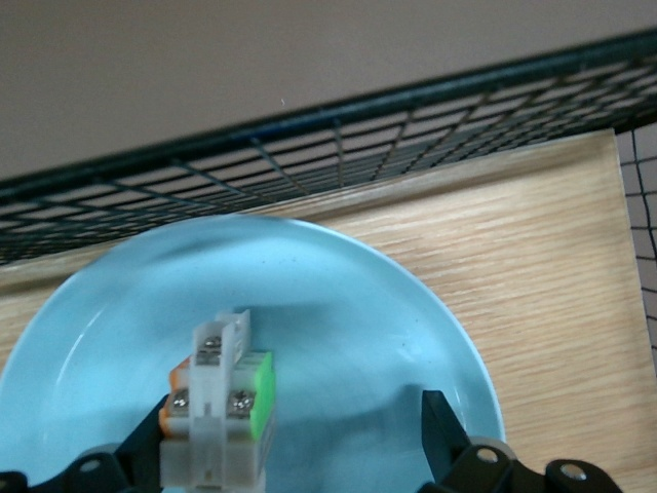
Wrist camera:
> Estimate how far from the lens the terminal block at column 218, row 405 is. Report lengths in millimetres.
123 millimetres
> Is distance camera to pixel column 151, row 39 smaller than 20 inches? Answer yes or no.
yes
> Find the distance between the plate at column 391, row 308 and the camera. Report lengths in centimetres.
15.3 centimetres
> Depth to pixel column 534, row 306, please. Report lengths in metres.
0.169 metres
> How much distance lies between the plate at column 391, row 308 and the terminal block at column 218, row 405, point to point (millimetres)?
71 millimetres
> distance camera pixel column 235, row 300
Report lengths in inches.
6.3 inches
